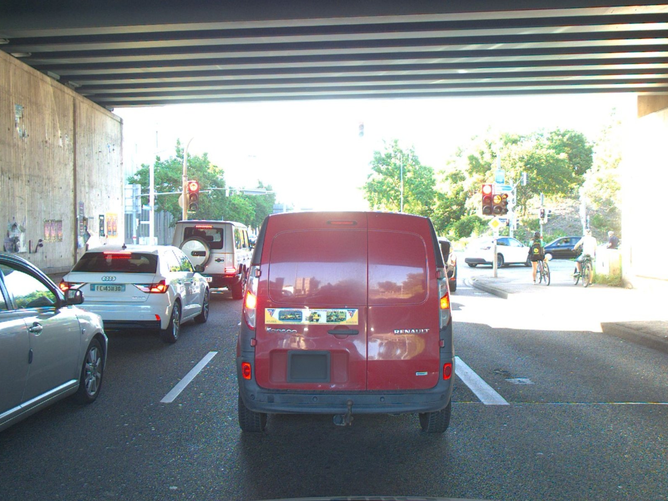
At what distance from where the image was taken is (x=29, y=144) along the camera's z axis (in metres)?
13.9

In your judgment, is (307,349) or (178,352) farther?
(178,352)

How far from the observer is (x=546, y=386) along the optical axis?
7391 millimetres

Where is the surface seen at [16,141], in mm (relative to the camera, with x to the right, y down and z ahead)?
(-6254, -2051, 13423)

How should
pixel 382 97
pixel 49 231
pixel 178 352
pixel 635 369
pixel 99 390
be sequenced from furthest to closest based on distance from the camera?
1. pixel 382 97
2. pixel 49 231
3. pixel 178 352
4. pixel 635 369
5. pixel 99 390

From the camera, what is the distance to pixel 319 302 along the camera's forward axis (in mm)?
5038

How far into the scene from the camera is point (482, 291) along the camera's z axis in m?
21.0

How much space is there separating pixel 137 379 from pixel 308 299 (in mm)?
3473

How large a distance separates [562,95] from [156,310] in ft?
43.0

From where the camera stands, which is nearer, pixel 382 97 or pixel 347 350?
pixel 347 350

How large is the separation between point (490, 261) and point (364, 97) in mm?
18412

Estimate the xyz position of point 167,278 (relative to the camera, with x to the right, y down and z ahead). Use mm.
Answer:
(-2468, 390, 10036)

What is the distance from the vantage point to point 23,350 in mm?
4749

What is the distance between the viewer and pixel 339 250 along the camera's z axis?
16.6ft

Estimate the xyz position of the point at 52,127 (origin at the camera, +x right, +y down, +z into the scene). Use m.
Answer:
(-6.25, -2.61, 15.09)

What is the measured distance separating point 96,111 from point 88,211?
2.64 meters

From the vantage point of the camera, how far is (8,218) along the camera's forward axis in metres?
13.1

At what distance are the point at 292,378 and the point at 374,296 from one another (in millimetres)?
849

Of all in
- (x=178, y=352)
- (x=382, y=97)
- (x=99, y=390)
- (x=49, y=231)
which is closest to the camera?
(x=99, y=390)

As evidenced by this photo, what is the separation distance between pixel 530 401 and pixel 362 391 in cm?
251

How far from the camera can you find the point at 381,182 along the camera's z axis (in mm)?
73236

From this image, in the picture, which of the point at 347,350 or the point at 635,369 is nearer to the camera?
the point at 347,350

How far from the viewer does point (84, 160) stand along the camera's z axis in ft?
56.0
